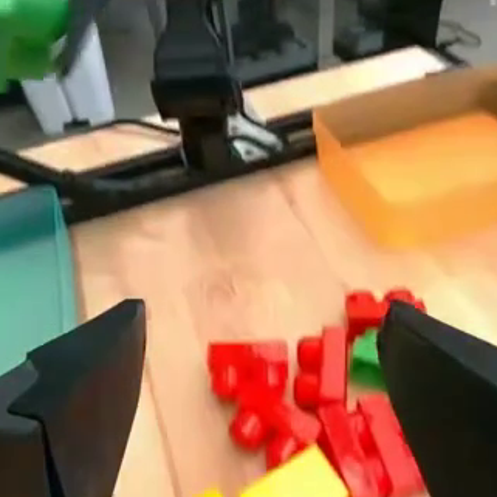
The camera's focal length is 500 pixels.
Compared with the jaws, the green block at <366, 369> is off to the right.
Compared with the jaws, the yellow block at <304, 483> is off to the right.
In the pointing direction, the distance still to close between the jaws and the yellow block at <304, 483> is 0.147 m.
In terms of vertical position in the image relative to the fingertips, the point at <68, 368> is further down.
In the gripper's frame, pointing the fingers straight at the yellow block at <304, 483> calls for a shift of 0.044 m to the right and 0.208 m down.
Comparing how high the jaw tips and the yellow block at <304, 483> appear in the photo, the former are higher.
